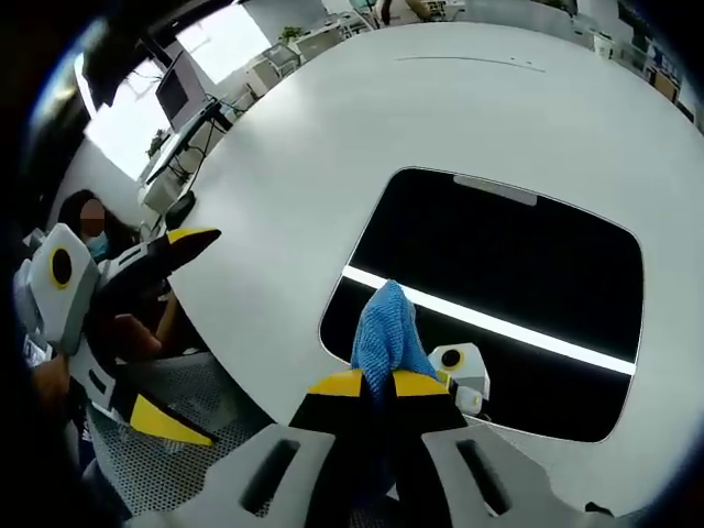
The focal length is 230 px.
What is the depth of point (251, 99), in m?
3.00
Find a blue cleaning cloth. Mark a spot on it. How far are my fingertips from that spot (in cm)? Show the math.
Where the fingertips would meet: at (382, 361), depth ≈ 12.8 cm
Blue cleaning cloth: at (387, 341), depth ≈ 10.5 cm
Forward = object depth - fingertip depth = 10.5 - 12.8 = -2.3 cm
Right of the fingertips ≈ 0.0 cm
Down from the fingertips ≈ -2.0 cm
Distance = √(forward² + right² + down²) = √((-2.3)² + 0.0² + (-2.0)²) = 3.0 cm
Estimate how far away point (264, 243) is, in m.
0.22
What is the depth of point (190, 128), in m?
0.49
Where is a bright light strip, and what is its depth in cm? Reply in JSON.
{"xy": [453, 310], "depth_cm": 13.1}
